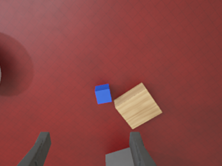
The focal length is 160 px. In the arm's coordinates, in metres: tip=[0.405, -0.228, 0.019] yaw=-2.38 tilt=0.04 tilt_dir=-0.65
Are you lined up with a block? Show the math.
Block: at (103, 94)
Going straight down, the gripper lands at: (93, 92)
Offset right in the image ≈ 0.015 m
Offset up in the image ≈ 0.005 m
Image right, in the arm's axes = (cos(yaw), sin(yaw)) = (cos(-2.38), sin(-2.38)) = (-0.724, -0.690)
Image up, in the arm's axes = (-sin(yaw), cos(yaw)) = (0.690, -0.724)
Move = offset right * image right + offset up * image up = 0.015 * (-0.724, -0.690) + 0.005 * (0.690, -0.724) = (-0.007, -0.014) m
Target = tip + move = (0.405, -0.228) + (-0.007, -0.014) = (0.398, -0.242) m
Distance to move = sqrt((-0.007)^2 + (-0.014)^2) = 0.016 m
Lined up (within 0.02 m)? 0.016 < 0.02, so yes
